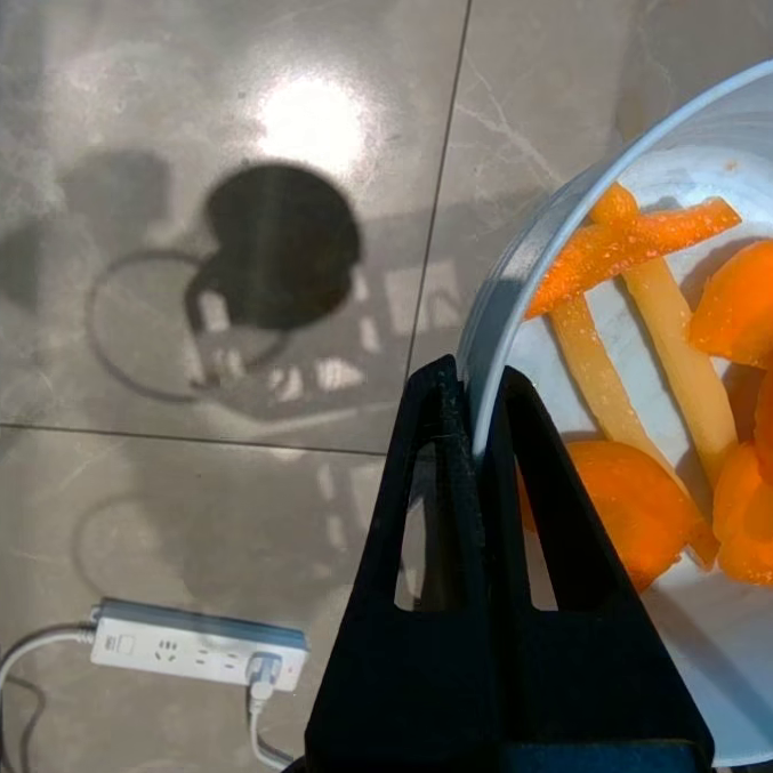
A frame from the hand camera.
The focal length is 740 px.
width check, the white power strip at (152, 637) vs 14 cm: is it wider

No.

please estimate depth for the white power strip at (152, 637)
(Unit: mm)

Approximately 726 mm.

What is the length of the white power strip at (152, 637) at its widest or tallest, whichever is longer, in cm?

Approximately 20.9 cm.

